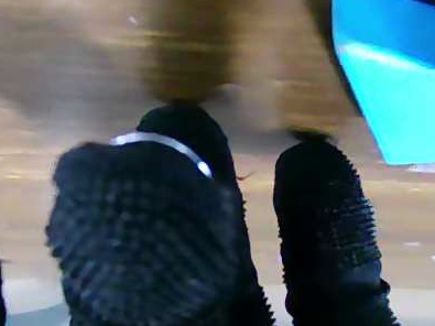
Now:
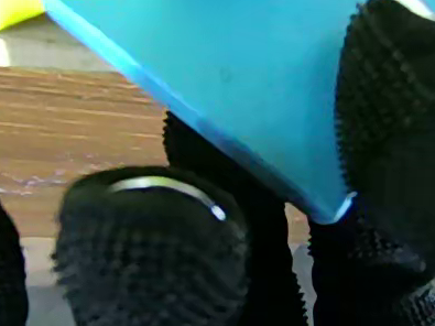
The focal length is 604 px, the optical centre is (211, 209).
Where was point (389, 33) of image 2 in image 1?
on the gripper
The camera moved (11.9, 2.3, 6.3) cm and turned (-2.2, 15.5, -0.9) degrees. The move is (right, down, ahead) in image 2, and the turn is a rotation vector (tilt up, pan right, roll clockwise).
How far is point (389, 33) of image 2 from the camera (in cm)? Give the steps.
Match in image 1: it moves with the camera, so can't triangulate
Depth by eye ~ 8.1 cm
